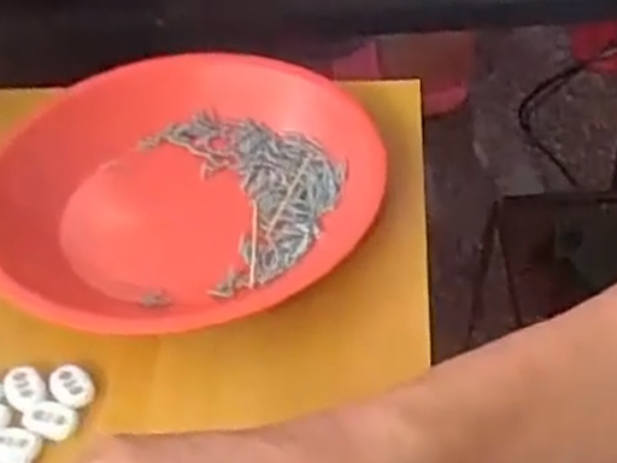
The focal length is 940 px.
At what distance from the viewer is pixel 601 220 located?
0.697 meters

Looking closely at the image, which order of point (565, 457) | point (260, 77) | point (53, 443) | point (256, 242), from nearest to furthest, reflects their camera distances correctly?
point (565, 457), point (53, 443), point (256, 242), point (260, 77)

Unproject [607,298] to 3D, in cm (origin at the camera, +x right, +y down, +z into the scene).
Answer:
(10.9, 2.4, 33.3)

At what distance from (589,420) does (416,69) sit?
1.072m

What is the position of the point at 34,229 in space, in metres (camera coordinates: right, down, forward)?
(-0.130, -0.001, 0.474)

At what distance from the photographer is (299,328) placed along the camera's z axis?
0.460 metres

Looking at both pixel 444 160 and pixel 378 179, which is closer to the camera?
pixel 378 179

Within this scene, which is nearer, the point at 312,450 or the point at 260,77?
the point at 312,450

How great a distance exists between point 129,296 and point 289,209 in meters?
0.087

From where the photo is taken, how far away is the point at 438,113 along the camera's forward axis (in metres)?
1.386

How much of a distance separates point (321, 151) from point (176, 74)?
10.1cm

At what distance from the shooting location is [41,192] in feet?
1.640

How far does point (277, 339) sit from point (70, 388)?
0.095 metres

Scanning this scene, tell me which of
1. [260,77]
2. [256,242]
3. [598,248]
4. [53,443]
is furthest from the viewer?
[598,248]

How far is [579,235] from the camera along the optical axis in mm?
692

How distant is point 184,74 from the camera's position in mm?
541

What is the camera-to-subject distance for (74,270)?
18.27 inches

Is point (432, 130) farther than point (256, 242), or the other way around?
point (432, 130)

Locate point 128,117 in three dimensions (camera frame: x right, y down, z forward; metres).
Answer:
(-0.100, -0.064, 0.549)

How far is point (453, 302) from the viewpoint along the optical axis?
3.712ft

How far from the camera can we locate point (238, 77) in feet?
1.743

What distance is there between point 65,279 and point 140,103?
13.6 centimetres

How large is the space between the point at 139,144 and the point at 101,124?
0.028 m
